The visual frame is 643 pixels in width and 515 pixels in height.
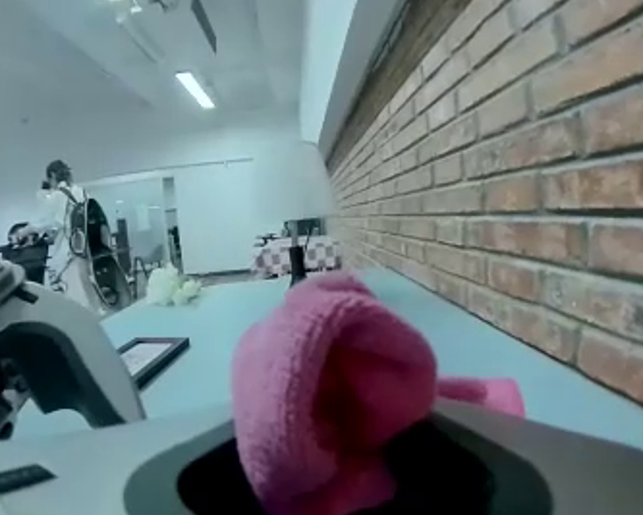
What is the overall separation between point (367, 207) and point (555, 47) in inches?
38.33

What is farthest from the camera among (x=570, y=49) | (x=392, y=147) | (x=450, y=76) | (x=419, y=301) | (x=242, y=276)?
(x=242, y=276)

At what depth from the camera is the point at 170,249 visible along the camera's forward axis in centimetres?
539.1

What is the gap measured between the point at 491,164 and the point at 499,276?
6.65 inches

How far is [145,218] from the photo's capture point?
526.9cm

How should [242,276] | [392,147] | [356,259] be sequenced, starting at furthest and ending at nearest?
[242,276]
[356,259]
[392,147]

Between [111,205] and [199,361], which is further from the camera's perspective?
[111,205]

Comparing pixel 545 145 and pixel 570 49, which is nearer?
pixel 570 49

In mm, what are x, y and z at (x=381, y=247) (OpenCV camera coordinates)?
(216, -34, 1032)

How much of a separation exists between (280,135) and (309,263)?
140.53 inches

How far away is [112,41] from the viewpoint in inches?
102.03

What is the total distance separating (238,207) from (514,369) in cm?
526.6

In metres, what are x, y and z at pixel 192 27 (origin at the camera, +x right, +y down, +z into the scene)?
(-1.198, -2.024, 2.071)

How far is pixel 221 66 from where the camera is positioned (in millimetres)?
3452

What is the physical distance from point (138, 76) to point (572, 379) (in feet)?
17.290

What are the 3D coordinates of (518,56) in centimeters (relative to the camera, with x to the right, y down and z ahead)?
(24.4, -25.2, 26.9)

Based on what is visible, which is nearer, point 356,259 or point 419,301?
point 419,301

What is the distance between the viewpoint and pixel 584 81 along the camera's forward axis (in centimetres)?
19.1

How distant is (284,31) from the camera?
2.699m

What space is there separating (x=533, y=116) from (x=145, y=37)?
10.518 feet

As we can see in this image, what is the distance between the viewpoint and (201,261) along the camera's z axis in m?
5.321

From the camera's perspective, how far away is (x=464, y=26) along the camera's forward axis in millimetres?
356

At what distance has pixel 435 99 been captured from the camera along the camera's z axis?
0.504 meters
